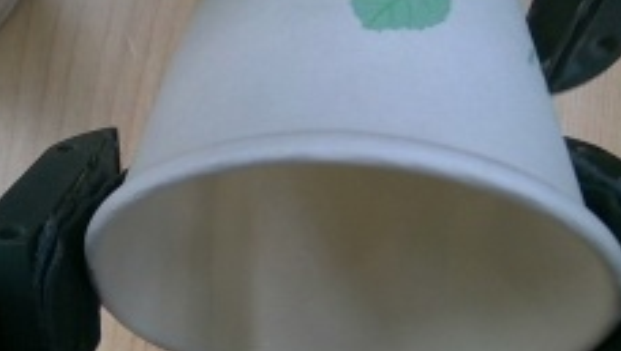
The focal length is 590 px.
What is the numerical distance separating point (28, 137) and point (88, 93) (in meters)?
0.022

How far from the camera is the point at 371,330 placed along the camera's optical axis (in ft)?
0.315

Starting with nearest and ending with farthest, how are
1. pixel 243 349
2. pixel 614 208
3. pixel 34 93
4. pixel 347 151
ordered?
pixel 347 151, pixel 614 208, pixel 243 349, pixel 34 93

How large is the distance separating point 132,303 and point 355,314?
0.117 ft

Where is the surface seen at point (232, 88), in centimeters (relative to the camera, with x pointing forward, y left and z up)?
(5.7, 0.8, 0.8)

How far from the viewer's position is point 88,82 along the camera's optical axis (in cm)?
17.9

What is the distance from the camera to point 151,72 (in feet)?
0.605

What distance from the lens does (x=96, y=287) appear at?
0.078 metres

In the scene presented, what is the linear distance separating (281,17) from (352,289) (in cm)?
5.1

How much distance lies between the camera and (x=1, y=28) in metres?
0.173

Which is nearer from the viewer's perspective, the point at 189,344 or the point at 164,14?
the point at 189,344

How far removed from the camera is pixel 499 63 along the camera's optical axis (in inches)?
2.55

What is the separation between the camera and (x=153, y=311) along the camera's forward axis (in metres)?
0.084

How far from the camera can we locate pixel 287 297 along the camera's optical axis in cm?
9.5

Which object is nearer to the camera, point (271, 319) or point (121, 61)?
point (271, 319)

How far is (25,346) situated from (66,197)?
0.018 meters

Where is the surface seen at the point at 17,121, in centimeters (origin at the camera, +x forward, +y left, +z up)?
(17.2, 8.9, 1.7)
